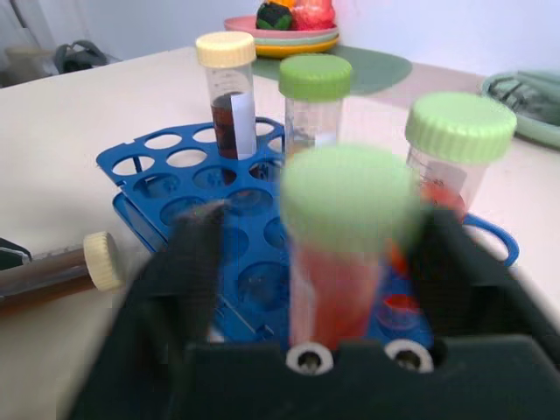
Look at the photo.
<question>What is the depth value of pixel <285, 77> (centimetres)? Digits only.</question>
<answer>15.0</answer>
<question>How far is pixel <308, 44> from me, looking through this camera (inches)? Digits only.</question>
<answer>21.1</answer>
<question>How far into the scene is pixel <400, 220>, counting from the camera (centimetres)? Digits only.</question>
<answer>8.0</answer>
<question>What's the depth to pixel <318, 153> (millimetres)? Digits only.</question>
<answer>93</answer>
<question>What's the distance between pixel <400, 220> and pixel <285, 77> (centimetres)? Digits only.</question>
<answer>9.5</answer>
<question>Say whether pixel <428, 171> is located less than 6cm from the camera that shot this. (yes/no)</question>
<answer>No.</answer>
